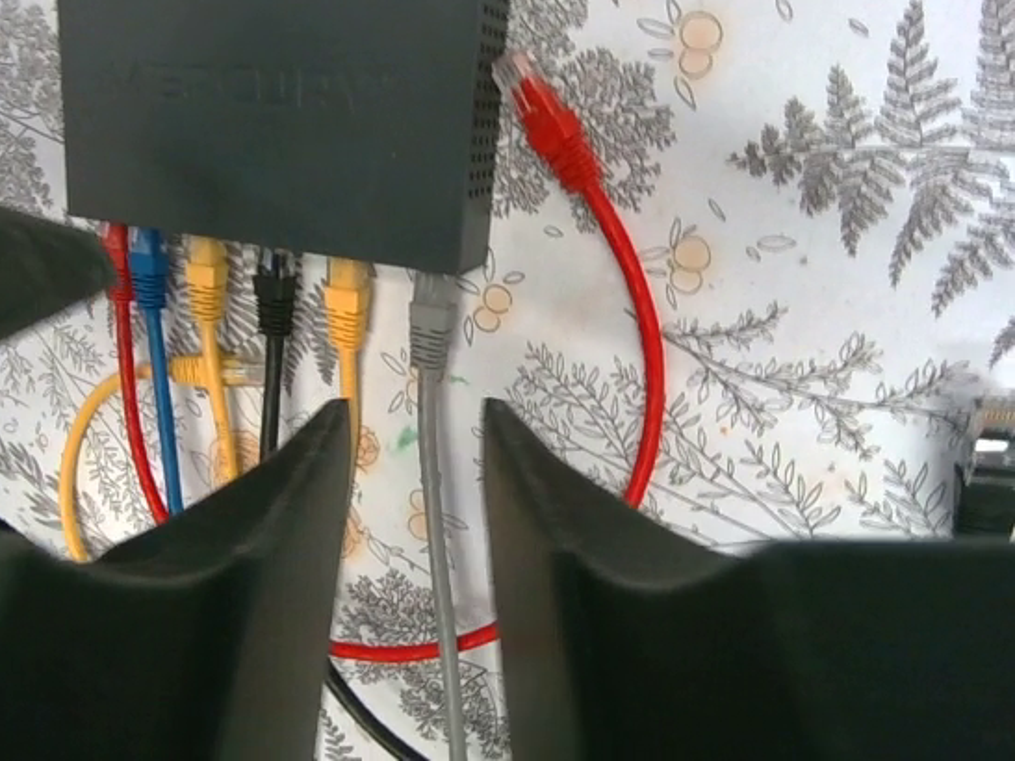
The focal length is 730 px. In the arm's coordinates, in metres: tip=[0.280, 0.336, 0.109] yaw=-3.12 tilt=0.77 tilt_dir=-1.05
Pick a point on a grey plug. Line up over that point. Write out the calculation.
Grey plug: pixel (435, 318)
Spot straight below the gripper: (542, 328)
Offset right in the image ≈ -0.029 m
Offset up in the image ≈ 0.005 m
Image right, in the arm's axes = (cos(yaw), sin(yaw)) = (cos(-3.12), sin(-3.12)) = (-1.000, -0.022)
Image up, in the arm's axes = (-sin(yaw), cos(yaw)) = (0.022, -1.000)
Move = offset right × image right + offset up × image up = -0.029 × (-1.000, -0.022) + 0.005 × (0.022, -1.000) = (0.029, -0.004) m
New position = tip + move = (0.280, 0.336) + (0.029, -0.004) = (0.309, 0.332) m
Distance to move = √(0.029² + (-0.004)²) = 0.029 m
Lined up before the move (within 0.02 m)? 0.029 ≥ 0.02, so no
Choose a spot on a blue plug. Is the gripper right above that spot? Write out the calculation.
Blue plug: pixel (147, 264)
Spot straight below the gripper: (542, 328)
Offset right in the image ≈ -0.147 m
Offset up in the image ≈ 0.015 m
Image right, in the arm's axes = (cos(yaw), sin(yaw)) = (cos(-3.12), sin(-3.12)) = (-1.000, -0.022)
Image up, in the arm's axes = (-sin(yaw), cos(yaw)) = (0.022, -1.000)
Move = offset right × image right + offset up × image up = -0.147 × (-1.000, -0.022) + 0.015 × (0.022, -1.000) = (0.147, -0.012) m
New position = tip + move = (0.280, 0.336) + (0.147, -0.012) = (0.427, 0.324) m
Distance to move = √(0.147² + (-0.012)²) = 0.147 m
Lined up (within 0.02 m)? 0.147 ≥ 0.02, so no
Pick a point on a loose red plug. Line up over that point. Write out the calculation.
Loose red plug: pixel (542, 114)
Spot straight below the gripper: (542, 328)
Offset right in the image ≈ 0.002 m
Offset up in the image ≈ 0.065 m
Image right, in the arm's axes = (cos(yaw), sin(yaw)) = (cos(-3.12), sin(-3.12)) = (-1.000, -0.022)
Image up, in the arm's axes = (-sin(yaw), cos(yaw)) = (0.022, -1.000)
Move = offset right × image right + offset up × image up = 0.002 × (-1.000, -0.022) + 0.065 × (0.022, -1.000) = (-0.001, -0.065) m
New position = tip + move = (0.280, 0.336) + (-0.001, -0.065) = (0.279, 0.271) m
Distance to move = √((-0.001)² + (-0.065)²) = 0.065 m
Lined up before the move (within 0.02 m)? 0.065 ≥ 0.02, so no
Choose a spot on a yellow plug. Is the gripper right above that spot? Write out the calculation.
Yellow plug: pixel (208, 277)
Spot straight below the gripper: (542, 328)
Offset right in the image ≈ -0.118 m
Offset up in the image ≈ 0.012 m
Image right, in the arm's axes = (cos(yaw), sin(yaw)) = (cos(-3.12), sin(-3.12)) = (-1.000, -0.022)
Image up, in the arm's axes = (-sin(yaw), cos(yaw)) = (0.022, -1.000)
Move = offset right × image right + offset up × image up = -0.118 × (-1.000, -0.022) + 0.012 × (0.022, -1.000) = (0.118, -0.009) m
New position = tip + move = (0.280, 0.336) + (0.118, -0.009) = (0.398, 0.327) m
Distance to move = √(0.118² + (-0.009)²) = 0.118 m
Lined up (within 0.02 m)? 0.118 ≥ 0.02, so no
